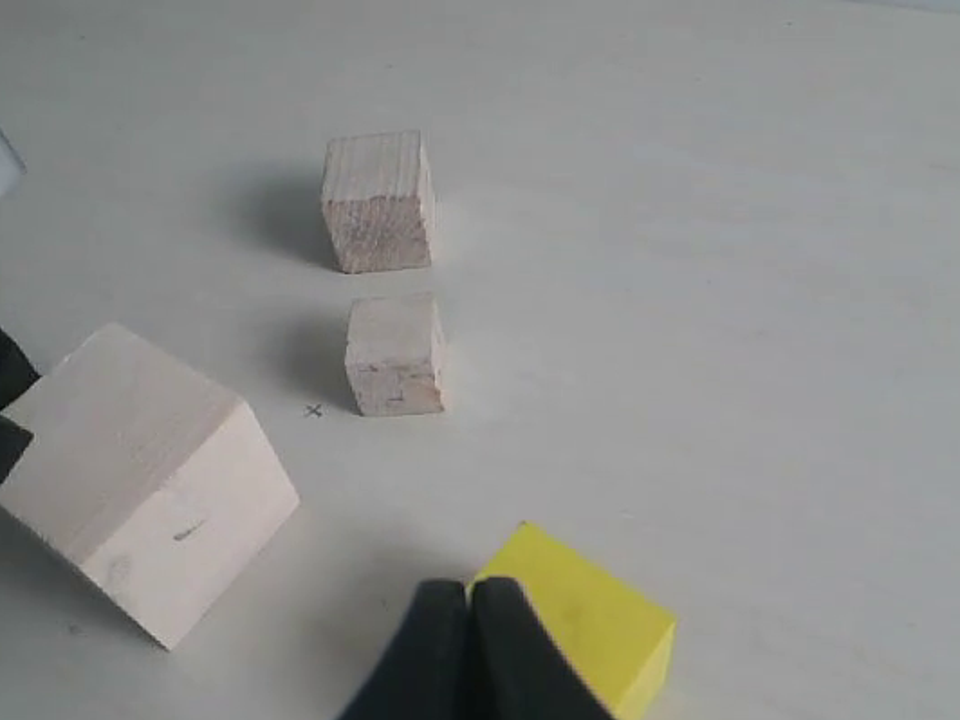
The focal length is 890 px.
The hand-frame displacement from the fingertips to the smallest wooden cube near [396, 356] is 2.5 cm left, 4.4 cm down and 26.8 cm forward.
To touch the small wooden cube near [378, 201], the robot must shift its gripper 3.6 cm left, 1.3 cm up and 33.5 cm forward.
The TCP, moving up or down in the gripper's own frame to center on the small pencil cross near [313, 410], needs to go 7.9 cm down.
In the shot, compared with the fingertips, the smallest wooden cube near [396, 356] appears higher.
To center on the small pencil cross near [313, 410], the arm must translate left.
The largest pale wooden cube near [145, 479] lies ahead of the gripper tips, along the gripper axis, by 18.4 cm.
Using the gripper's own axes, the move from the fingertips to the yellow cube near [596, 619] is 4.4 cm right, 9.0 cm down and 13.8 cm forward.
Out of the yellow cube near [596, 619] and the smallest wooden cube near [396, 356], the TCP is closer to the yellow cube.
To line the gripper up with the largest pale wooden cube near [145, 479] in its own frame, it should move 10.8 cm left and 6.2 cm down.
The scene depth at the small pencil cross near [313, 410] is 42.3 cm.
